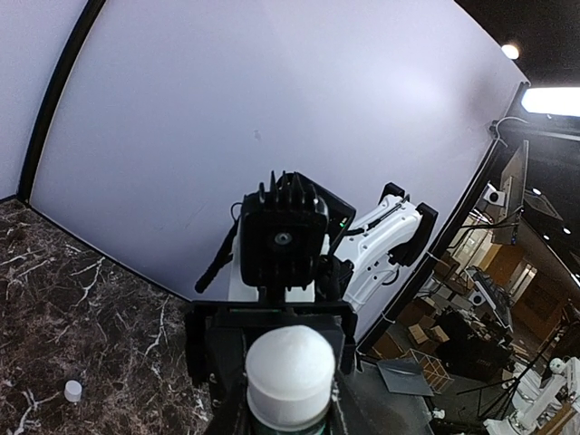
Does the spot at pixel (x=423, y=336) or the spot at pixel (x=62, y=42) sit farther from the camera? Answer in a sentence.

Of the spot at pixel (x=423, y=336) and the spot at pixel (x=62, y=42), the one farther from the camera is the spot at pixel (x=423, y=336).

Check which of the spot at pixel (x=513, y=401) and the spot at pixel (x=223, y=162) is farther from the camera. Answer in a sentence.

Looking at the spot at pixel (x=513, y=401) and the spot at pixel (x=223, y=162), the one further back is the spot at pixel (x=513, y=401).

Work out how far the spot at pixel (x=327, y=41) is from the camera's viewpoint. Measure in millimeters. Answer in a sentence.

From where the picture was taken, the spot at pixel (x=327, y=41) is about 580mm away.

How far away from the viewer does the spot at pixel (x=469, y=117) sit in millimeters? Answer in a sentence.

From where the picture was taken, the spot at pixel (x=469, y=117) is about 629mm away.

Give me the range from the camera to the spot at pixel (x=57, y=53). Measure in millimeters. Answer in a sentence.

The spot at pixel (x=57, y=53) appears at a camera distance of 515mm.

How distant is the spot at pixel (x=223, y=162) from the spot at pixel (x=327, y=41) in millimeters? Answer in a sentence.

The distance from the spot at pixel (x=327, y=41) to the spot at pixel (x=223, y=162) is 344mm.

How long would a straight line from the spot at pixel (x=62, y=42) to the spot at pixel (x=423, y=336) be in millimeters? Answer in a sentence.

The distance separating the spot at pixel (x=62, y=42) and the spot at pixel (x=423, y=336) is roughly 3711mm.

